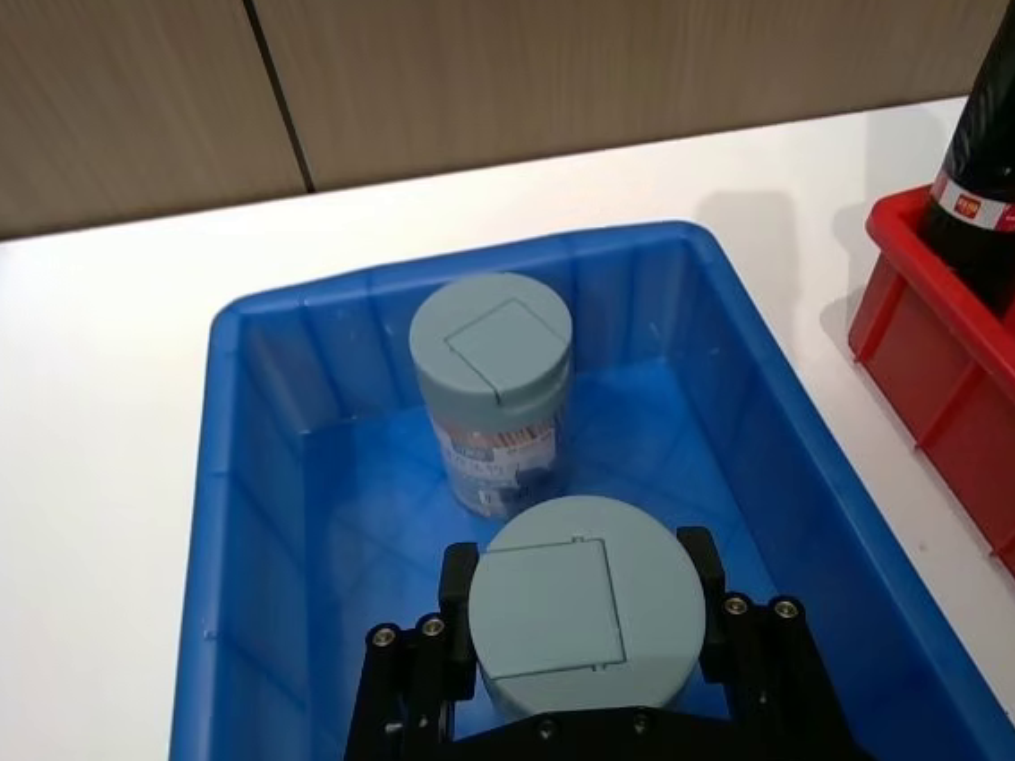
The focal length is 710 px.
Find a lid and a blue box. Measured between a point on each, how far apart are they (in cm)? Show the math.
Lid: pixel (586, 597), depth ≈ 15.4 cm
Blue box: pixel (326, 513), depth ≈ 25.3 cm
Gap across the image ≈ 8.8 cm
Depth gap = 25.3 - 15.4 = 9.9 cm
Distance = √(gap across the image² + depth gap²) = √(8.8² + 9.9²) = 13.2 cm
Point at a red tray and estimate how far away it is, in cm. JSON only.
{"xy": [996, 396], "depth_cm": 23.0}
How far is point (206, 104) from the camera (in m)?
0.337
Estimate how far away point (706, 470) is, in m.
0.267
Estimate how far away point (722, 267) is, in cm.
24.7
